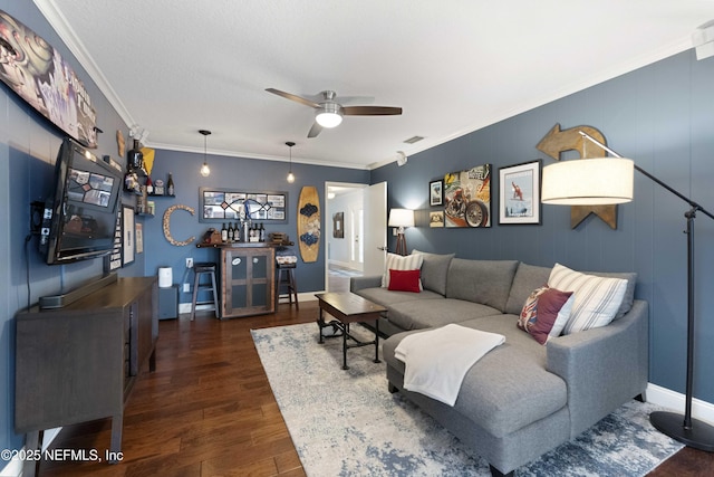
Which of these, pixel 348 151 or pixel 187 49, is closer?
pixel 187 49

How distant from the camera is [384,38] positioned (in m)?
2.04

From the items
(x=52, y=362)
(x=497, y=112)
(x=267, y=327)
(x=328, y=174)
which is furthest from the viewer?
(x=328, y=174)

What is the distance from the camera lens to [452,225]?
4031mm

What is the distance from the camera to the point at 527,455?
4.79 ft

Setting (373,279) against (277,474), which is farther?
(373,279)

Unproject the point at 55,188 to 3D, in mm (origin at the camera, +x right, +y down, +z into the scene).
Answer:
(-1527, -254, 1533)

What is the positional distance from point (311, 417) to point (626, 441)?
1892 mm

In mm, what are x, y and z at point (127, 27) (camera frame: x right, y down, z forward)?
(-1480, -1361, 1956)

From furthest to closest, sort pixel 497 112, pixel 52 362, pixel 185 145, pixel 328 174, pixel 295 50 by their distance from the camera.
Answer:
pixel 328 174 → pixel 185 145 → pixel 497 112 → pixel 295 50 → pixel 52 362

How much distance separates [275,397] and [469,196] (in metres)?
3.04

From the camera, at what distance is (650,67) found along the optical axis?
7.27 ft

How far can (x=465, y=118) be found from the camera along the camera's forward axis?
3.51 m

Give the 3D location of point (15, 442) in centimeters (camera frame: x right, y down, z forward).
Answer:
(-167, 100, 148)

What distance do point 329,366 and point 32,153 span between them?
97.2 inches

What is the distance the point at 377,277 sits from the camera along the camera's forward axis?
13.6 ft

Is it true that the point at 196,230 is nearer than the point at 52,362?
No

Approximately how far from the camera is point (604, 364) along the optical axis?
180 cm

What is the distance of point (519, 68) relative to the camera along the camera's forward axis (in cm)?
243

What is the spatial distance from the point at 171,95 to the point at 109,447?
2.84 meters

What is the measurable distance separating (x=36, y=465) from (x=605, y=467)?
2.90 meters

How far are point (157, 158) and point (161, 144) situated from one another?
0.67ft

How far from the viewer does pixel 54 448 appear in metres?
1.75
